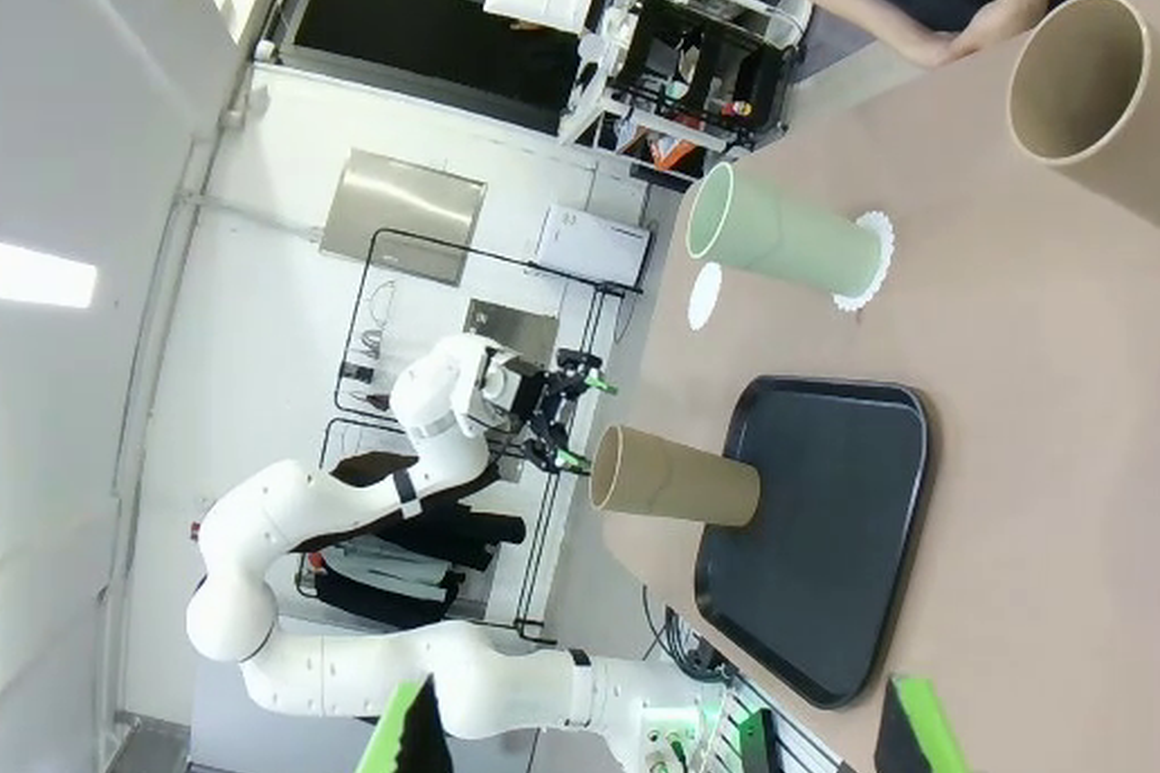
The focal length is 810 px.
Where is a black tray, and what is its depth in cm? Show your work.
Position in the image: (801, 585)
Opposite edges: (776, 672), (847, 382)
Size in pixels = √((847 - 776)² + (672 - 382)²) = 299 px
Real size ≈ 26.4 cm
Distance = focal length × real size / size in pixels = 810 × 26.4 / 299 = 71.5 cm
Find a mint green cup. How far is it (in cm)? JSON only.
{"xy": [745, 225], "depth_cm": 64.0}
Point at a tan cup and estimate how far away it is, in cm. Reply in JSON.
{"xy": [1136, 117], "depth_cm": 24.4}
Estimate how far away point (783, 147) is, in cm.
91.8
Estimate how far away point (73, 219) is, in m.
2.710
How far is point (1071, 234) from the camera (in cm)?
46.0
